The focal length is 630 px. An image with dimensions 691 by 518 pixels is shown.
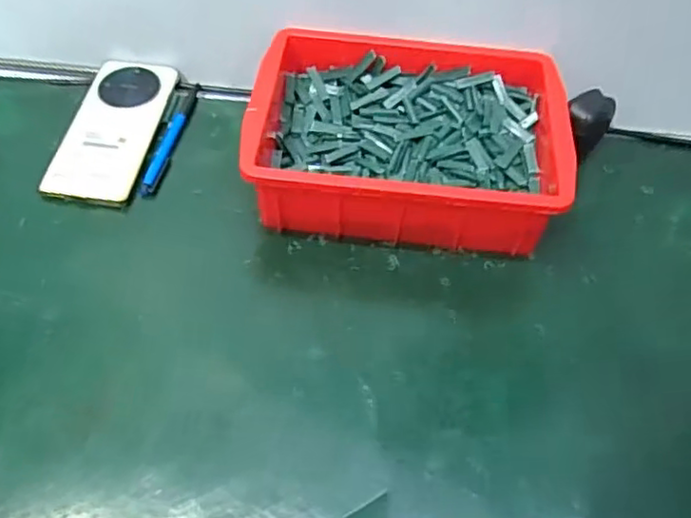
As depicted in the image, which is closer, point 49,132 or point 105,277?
point 105,277

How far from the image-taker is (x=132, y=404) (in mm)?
424

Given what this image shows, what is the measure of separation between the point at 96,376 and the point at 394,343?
20.9cm

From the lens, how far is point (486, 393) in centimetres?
44.7

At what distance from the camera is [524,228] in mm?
473

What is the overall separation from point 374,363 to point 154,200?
0.233 m

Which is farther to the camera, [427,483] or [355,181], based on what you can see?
[355,181]

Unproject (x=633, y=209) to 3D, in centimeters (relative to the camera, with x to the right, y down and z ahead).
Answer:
(24.8, -4.3, 54.8)

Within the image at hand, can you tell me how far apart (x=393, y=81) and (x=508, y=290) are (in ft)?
0.698

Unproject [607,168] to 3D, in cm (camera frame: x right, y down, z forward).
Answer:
(23.6, -8.1, 57.3)

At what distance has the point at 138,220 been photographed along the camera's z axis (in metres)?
0.519

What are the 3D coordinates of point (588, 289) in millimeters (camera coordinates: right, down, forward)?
(189, 24, 493)

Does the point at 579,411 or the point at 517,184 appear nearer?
the point at 579,411

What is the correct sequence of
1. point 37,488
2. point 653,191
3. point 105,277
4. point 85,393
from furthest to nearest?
point 653,191
point 105,277
point 85,393
point 37,488

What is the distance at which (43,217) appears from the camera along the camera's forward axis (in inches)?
20.06

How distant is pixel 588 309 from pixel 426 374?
0.453 ft

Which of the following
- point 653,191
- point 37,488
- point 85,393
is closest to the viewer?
point 37,488

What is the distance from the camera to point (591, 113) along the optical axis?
539 millimetres

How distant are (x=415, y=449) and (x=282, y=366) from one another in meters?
0.106

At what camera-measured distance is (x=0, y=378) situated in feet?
1.404

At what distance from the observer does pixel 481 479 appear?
0.408 metres

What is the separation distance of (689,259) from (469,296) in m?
0.190

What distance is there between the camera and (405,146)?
0.539 meters
